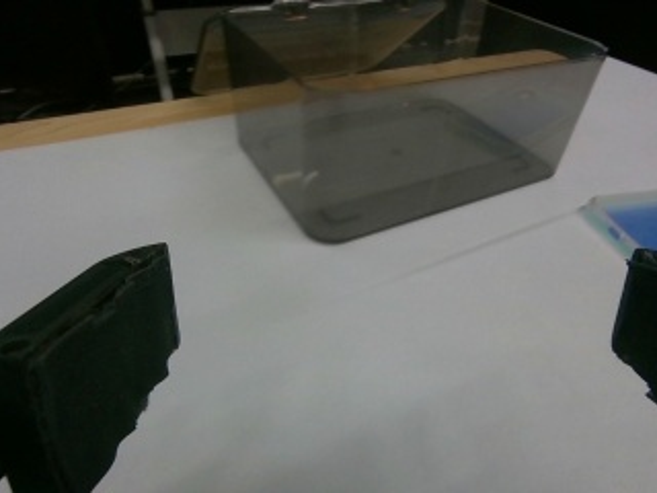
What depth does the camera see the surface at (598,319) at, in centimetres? around 24 centimetres
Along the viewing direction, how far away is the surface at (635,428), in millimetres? around 192 millimetres
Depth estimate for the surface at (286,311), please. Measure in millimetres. around 238 millimetres
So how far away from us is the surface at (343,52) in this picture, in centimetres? around 38 centimetres
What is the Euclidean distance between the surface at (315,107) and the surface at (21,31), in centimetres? around 169 centimetres
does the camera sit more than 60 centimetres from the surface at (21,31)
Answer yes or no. yes
